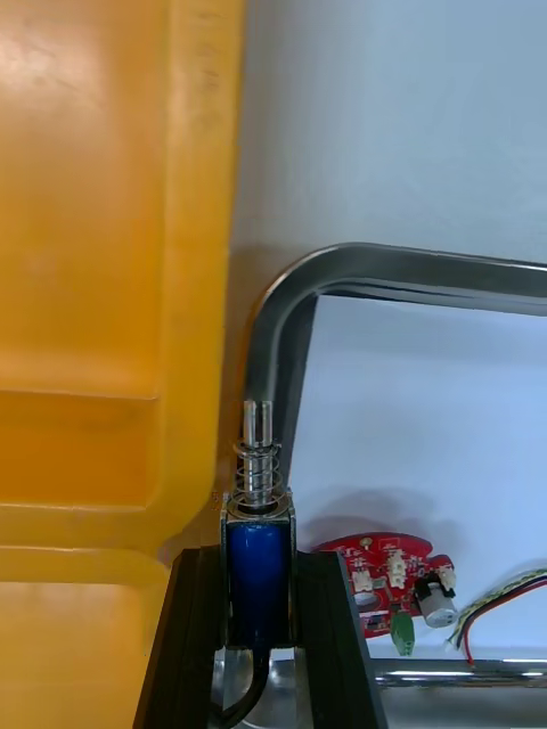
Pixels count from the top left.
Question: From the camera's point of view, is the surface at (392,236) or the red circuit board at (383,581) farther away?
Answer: the red circuit board at (383,581)

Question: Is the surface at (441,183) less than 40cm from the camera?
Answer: yes

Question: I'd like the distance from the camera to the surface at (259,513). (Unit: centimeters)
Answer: ~9.4cm

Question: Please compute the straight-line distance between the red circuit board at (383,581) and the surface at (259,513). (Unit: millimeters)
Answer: ~163mm

